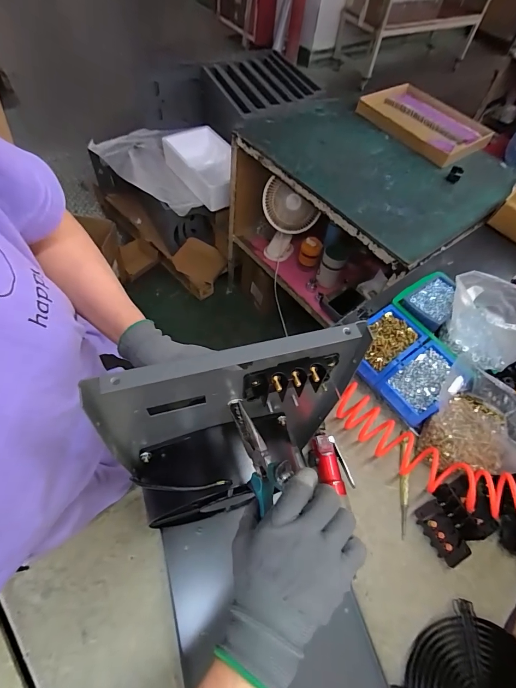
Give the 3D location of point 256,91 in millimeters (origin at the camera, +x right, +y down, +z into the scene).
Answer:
(-5, -1160, 1607)

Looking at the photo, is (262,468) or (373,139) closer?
(262,468)

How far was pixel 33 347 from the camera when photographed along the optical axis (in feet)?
0.80

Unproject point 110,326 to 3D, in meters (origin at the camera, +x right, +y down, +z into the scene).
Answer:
(-0.157, -0.017, 0.355)

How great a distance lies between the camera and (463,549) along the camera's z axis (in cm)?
50.6

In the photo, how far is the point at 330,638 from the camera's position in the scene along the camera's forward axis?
0.45 m

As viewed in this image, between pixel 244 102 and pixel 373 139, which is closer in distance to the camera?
pixel 373 139

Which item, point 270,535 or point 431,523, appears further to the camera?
point 431,523

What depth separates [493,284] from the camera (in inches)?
25.67

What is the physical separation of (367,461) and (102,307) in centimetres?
50.4

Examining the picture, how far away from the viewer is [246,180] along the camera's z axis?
1.24 meters

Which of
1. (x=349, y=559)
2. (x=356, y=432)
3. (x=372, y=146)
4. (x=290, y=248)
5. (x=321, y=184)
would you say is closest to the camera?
(x=349, y=559)

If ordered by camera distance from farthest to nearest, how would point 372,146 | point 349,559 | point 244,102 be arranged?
point 244,102
point 372,146
point 349,559

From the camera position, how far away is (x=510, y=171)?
114.4 cm

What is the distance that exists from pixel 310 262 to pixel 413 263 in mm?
510

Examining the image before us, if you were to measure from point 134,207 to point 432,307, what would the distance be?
164.2cm

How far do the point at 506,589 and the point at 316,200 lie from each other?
0.99 m

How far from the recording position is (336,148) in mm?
1151

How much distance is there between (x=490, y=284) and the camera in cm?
65.6

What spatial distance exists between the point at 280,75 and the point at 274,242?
92.8 centimetres

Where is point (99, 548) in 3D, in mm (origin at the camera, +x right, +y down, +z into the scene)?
(-240, 312, 481)

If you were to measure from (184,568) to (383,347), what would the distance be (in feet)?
1.71

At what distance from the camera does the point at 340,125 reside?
1.23m
